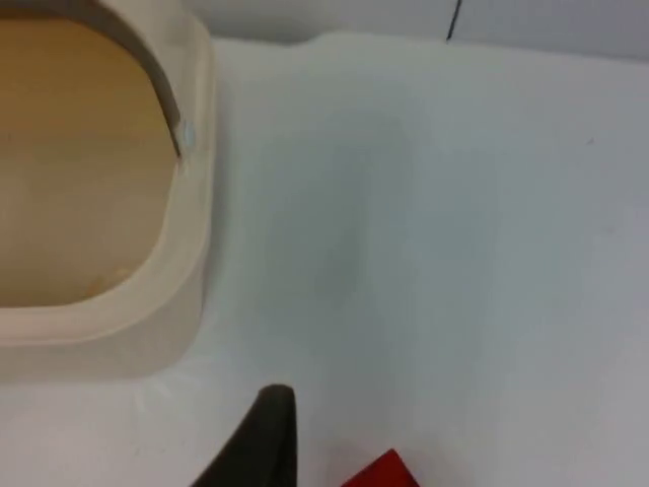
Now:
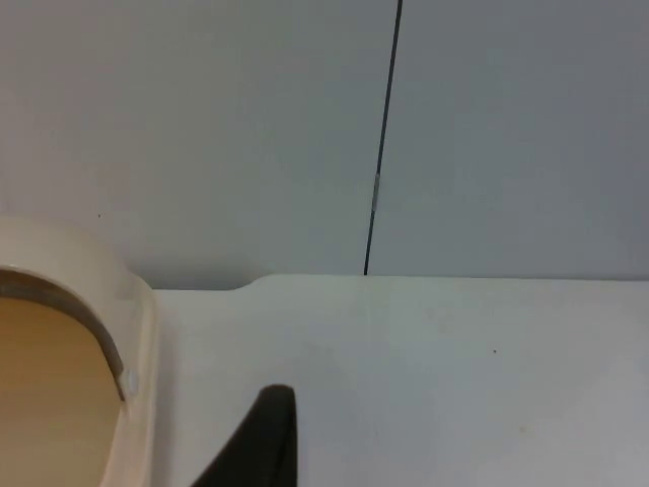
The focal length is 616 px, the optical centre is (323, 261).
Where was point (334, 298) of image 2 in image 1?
[408, 67]
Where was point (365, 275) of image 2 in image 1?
[448, 40]
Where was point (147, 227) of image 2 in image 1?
out of view
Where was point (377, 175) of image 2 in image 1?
out of view
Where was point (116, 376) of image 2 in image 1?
[171, 126]
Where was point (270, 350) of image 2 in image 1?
[332, 120]
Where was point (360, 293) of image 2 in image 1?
[440, 64]
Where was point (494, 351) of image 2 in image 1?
[585, 146]
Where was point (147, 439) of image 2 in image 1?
[206, 203]
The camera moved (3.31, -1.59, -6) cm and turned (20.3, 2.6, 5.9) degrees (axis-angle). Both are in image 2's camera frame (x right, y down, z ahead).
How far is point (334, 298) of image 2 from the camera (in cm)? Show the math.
Same point in image 1: (408, 67)
Lens distortion: small
Corrected for the turn = (408, 67) rotated by (-20.3, -2.6, -5.9) degrees = (368, 286)
Disparity in x = 368 − 334 = 34 px
Pixels from centre = 368 − 323 = 45 px
Depth = (focal length × move right − pixels from centre × move ahead) ÷ disparity = (616 × 3.31 − 45 × (-6)) ÷ 34 = (2038.96 − (-270)) ÷ 34 = 2308.96 ÷ 34 = 67.9 cm
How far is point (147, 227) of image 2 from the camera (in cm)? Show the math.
Same point in image 1: out of view, so can't triangulate
Estimated depth ≈ 65.3 cm
